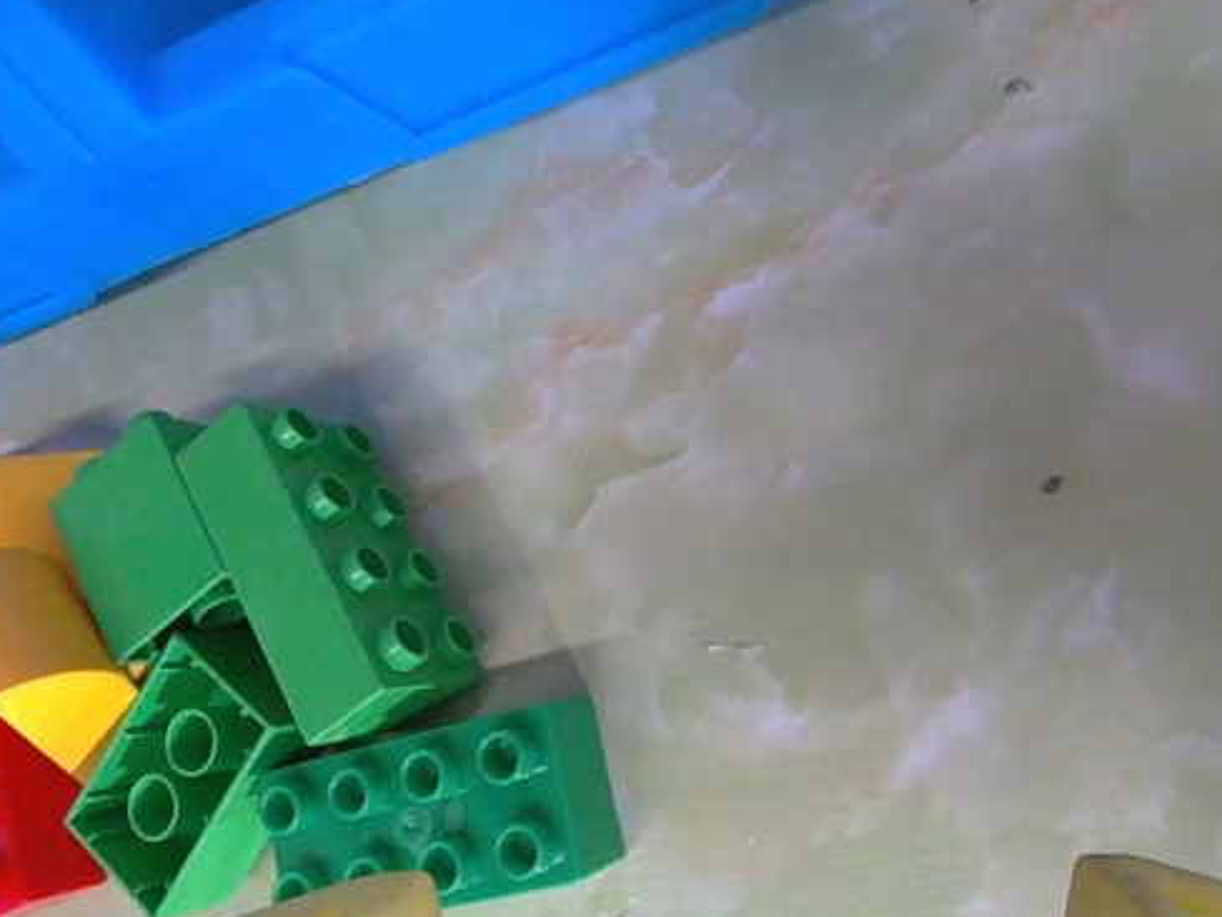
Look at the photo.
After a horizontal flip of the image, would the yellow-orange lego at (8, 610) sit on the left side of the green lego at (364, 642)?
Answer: no
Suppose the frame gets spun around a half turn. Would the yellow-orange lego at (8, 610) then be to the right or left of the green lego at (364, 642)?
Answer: right
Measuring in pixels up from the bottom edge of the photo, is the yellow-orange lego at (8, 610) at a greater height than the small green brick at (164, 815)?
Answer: yes
